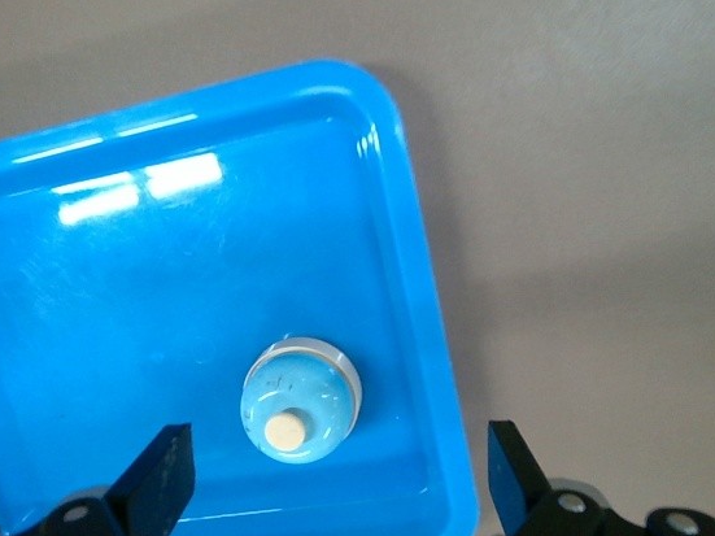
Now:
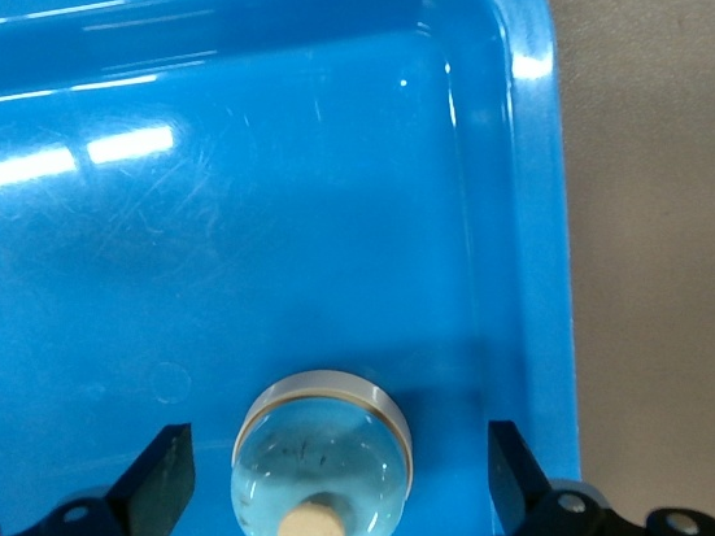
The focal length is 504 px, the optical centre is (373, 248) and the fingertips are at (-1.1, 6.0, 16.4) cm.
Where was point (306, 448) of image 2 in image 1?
[281, 380]
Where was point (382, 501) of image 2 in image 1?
[334, 419]
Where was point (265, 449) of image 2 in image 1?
[257, 383]
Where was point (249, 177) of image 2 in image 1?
[243, 214]
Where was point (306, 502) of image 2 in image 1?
[281, 412]
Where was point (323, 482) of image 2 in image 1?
[292, 401]
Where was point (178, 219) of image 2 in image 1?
[201, 245]
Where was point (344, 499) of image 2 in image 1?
[306, 412]
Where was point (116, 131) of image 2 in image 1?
[162, 193]
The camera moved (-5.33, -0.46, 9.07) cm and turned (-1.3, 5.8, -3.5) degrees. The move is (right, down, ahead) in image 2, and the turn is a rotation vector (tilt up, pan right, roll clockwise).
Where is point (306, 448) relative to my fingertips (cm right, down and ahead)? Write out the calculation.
In image 1: (281, 380)
Lens distortion: small
Corrected for the turn = (281, 380) rotated by (1.3, -5.8, 3.5) degrees = (220, 363)
Disparity in x = 220 − 306 = -86 px
Pixels from centre = 220 − 373 = -153 px
Depth = (focal length × move right − pixels from centre × move ahead) ÷ disparity = (504 × (-5.33) − (-153) × 9.07) ÷ (-86) = (-2686.32 − (-1387.71)) ÷ (-86) = -1298.61 ÷ (-86) = 15.1 cm
Right of the camera = (x − centre x) × depth ÷ focal length = (306 − 373) × 15.1 ÷ 504 = -2.0 cm
Down from the camera = (y − centre y) × depth ÷ focal length = (448 − 248) × 15.1 ÷ 504 = 6.0 cm
Offset = (right, down, depth) − fingertips = (-2.0, 6.0, 15.1) − (-1.1, 6.0, 16.4) = (-0.9, 0.0, -1.3) cm
Would the fingertips close on that exact spot? yes
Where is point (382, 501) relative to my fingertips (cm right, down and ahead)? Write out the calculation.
In image 1: (334, 419)
Lens distortion: small
Corrected for the turn = (334, 419) rotated by (1.3, -5.8, 3.5) degrees = (272, 404)
Disparity in x = 272 − 382 = -110 px
Pixels from centre = 272 − 373 = -101 px
Depth = (focal length × move right − pixels from centre × move ahead) ÷ disparity = (504 × (-5.33) − (-101) × 9.07) ÷ (-110) = (-2686.32 − (-916.07)) ÷ (-110) = -1770.25 ÷ (-110) = 16.1 cm
Right of the camera = (x − centre x) × depth ÷ focal length = (382 − 373) × 16.1 ÷ 504 = 0.3 cm
Down from the camera = (y − centre y) × depth ÷ focal length = (501 − 248) × 16.1 ÷ 504 = 8.1 cm
Offset = (right, down, depth) − fingertips = (0.3, 8.1, 16.1) − (-1.1, 6.0, 16.4) = (1.4, 2.1, -0.3) cm
Would the fingertips close on that exact spot? no
